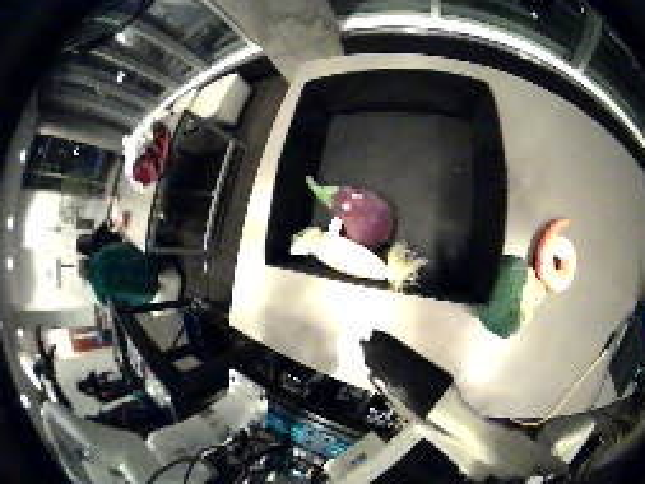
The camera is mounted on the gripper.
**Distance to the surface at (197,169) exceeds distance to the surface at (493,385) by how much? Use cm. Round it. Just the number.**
157

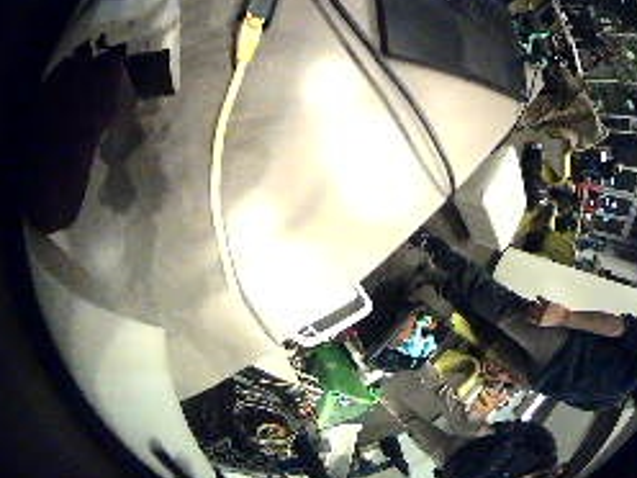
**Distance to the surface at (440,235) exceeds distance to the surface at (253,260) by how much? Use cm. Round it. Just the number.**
96

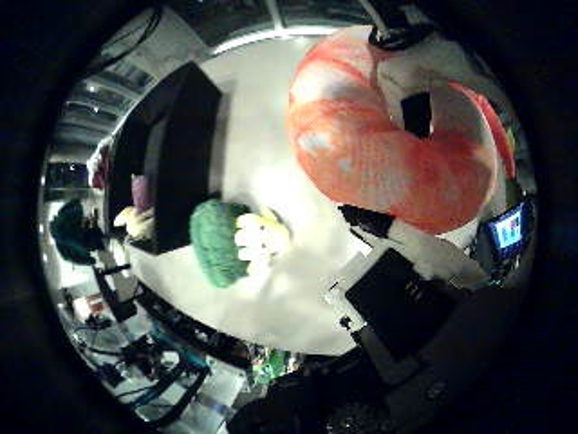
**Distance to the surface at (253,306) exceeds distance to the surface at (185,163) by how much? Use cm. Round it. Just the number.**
7

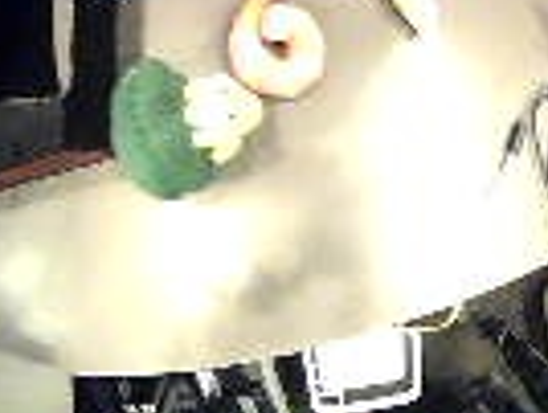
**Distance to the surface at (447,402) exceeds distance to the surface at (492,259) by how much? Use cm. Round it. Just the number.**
72

